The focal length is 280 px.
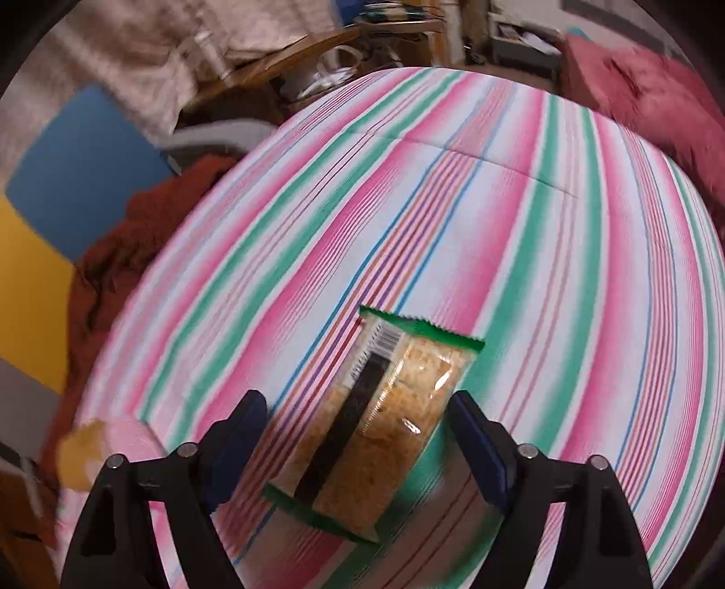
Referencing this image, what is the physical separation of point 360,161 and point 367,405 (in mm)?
186

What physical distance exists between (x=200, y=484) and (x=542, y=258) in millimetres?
188

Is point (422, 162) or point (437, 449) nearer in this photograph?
point (437, 449)

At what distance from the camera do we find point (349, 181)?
0.634 ft

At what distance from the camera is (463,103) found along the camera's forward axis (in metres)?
0.212

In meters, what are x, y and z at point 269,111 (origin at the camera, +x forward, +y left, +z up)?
(0.544, 0.220, 0.527)

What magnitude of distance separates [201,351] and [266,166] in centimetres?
18.4

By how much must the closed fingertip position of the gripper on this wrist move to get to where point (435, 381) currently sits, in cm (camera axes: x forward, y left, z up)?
(-1.6, -3.3, 0.9)

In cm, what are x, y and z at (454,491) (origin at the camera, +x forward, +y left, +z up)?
(10.1, -4.4, -7.8)

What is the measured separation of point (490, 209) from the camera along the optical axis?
15.3 centimetres

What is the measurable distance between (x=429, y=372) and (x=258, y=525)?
12.5 centimetres

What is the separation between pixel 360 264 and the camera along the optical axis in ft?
0.527

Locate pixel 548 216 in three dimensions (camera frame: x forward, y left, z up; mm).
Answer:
(141, -126, 66)

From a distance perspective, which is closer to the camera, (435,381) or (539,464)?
(539,464)

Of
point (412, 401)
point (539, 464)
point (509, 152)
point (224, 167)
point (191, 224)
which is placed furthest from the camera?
point (224, 167)

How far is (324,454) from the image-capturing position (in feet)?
0.344

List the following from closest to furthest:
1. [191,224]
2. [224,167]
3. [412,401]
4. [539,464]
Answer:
[539,464], [412,401], [191,224], [224,167]

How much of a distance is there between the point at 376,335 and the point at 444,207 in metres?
0.099

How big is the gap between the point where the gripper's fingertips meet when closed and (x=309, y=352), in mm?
36

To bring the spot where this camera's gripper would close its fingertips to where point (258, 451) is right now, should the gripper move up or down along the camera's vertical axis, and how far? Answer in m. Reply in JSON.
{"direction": "down", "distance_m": 0.037}

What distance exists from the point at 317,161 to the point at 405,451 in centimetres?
22.9

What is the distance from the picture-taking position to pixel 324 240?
175 millimetres

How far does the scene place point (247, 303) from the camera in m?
0.172

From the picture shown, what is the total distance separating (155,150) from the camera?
0.497 metres

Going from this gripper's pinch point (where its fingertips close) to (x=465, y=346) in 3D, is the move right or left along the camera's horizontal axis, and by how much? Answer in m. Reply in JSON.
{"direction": "right", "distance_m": 0.050}

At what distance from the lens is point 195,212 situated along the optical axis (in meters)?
0.241

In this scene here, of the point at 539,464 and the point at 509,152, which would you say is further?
the point at 509,152
